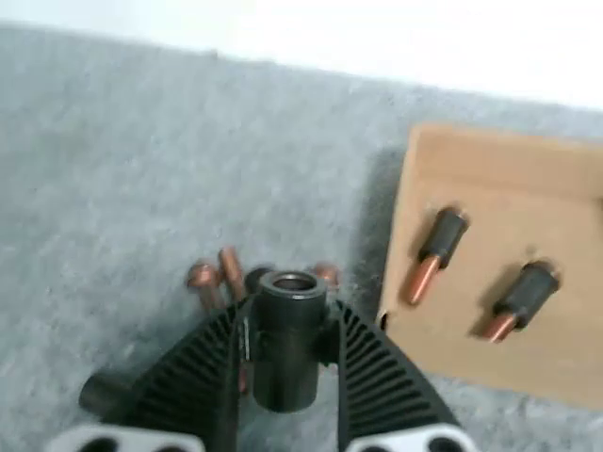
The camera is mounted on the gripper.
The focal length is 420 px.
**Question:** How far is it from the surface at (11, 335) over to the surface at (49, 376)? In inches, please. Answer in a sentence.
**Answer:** It comes to 1.4 inches.

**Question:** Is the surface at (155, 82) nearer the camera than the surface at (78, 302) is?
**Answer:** No.

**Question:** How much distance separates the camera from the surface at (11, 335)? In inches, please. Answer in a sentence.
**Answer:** Its depth is about 8.4 inches.

